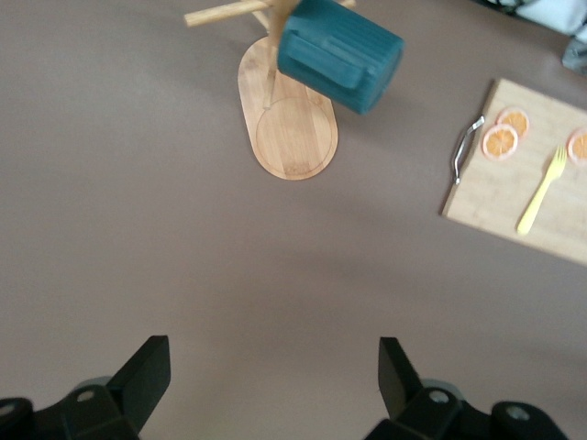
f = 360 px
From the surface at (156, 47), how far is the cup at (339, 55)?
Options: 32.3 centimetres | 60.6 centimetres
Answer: 32.3 centimetres
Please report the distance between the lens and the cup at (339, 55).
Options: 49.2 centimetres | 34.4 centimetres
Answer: 34.4 centimetres
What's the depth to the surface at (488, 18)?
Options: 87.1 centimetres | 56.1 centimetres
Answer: 56.1 centimetres
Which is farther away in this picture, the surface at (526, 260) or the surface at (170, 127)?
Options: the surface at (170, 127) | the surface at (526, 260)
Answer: the surface at (526, 260)
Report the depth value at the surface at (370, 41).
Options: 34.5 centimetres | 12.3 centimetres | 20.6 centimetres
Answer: 34.5 centimetres
